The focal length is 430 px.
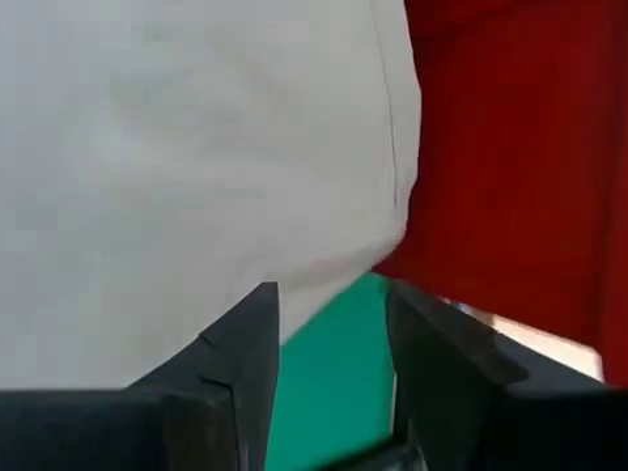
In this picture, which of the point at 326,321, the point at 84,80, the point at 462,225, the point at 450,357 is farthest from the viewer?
the point at 326,321

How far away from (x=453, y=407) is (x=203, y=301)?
142 mm

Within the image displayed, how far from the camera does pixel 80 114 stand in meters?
0.168

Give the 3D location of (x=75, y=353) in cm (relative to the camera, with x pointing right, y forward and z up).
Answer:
(-10.2, 17.4, -5.1)

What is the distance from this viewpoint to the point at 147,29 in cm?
17.4

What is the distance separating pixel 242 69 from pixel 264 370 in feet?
0.486

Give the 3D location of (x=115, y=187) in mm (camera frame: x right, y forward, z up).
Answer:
(-84, 175, 20)

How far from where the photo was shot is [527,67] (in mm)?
210

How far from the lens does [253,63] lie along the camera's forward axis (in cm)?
19.1

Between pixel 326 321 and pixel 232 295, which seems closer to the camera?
pixel 232 295

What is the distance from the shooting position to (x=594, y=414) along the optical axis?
4.4cm

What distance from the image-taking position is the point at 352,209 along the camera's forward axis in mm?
220

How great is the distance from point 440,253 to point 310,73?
0.138 meters

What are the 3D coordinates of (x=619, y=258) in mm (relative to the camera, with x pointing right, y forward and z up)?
(123, 178, -9)

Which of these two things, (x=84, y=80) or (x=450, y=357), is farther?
(x=84, y=80)

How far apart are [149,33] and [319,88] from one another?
7.9 centimetres

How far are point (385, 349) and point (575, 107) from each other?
0.892 ft

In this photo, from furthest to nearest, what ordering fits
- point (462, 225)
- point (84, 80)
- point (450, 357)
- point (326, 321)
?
point (326, 321), point (462, 225), point (84, 80), point (450, 357)

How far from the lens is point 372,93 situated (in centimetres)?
21.6

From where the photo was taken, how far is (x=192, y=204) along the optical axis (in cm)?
18.8

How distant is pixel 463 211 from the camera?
0.823ft

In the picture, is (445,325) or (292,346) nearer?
(445,325)

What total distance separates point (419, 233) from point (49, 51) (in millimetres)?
225
